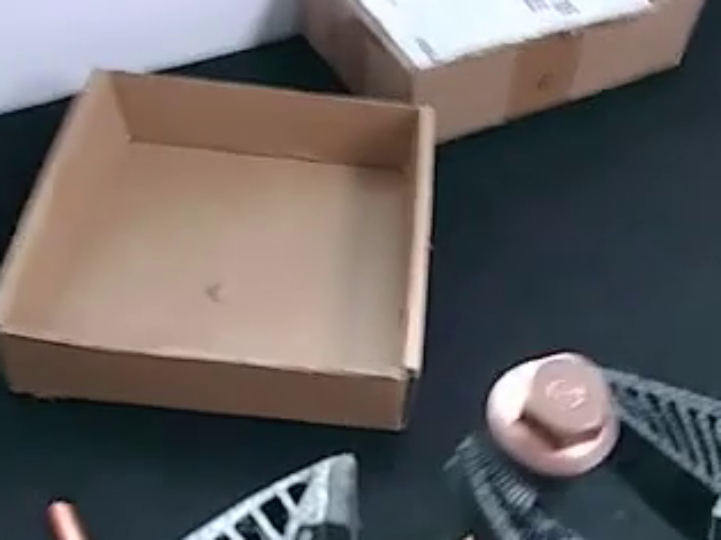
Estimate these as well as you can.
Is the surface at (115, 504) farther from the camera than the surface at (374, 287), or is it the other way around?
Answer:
The surface at (374, 287)
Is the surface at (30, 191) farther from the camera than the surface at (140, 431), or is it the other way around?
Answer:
The surface at (30, 191)
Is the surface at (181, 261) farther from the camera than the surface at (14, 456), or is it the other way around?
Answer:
The surface at (181, 261)
